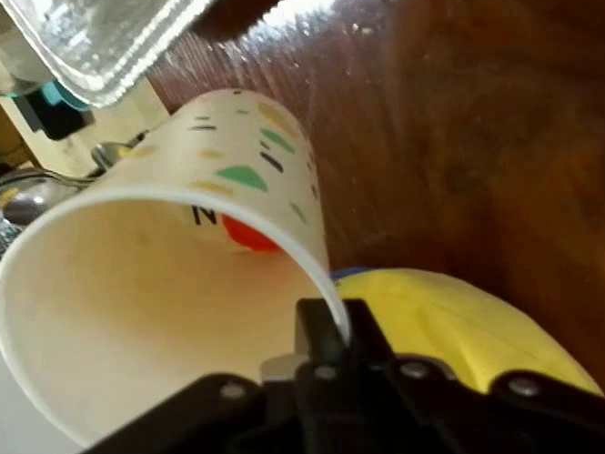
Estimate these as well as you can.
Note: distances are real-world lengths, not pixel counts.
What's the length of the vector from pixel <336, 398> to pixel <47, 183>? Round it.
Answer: Around 48 centimetres.
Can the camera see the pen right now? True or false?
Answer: False
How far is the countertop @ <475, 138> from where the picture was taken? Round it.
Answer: That's 29 centimetres.
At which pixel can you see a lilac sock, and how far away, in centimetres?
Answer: I don't see a lilac sock.
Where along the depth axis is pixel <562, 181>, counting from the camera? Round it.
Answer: 28 centimetres from the camera.
